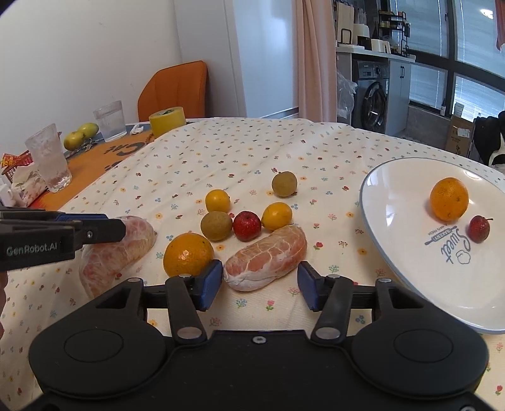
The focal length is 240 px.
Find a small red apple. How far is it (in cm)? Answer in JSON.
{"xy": [246, 223], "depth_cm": 19.2}
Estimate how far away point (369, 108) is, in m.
1.47
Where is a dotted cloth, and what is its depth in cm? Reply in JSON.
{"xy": [163, 183], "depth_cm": 28.6}
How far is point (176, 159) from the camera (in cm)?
34.8
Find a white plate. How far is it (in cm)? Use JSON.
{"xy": [439, 244], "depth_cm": 16.1}
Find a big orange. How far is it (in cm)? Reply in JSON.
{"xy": [190, 251], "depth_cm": 15.0}
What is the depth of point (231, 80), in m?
0.87
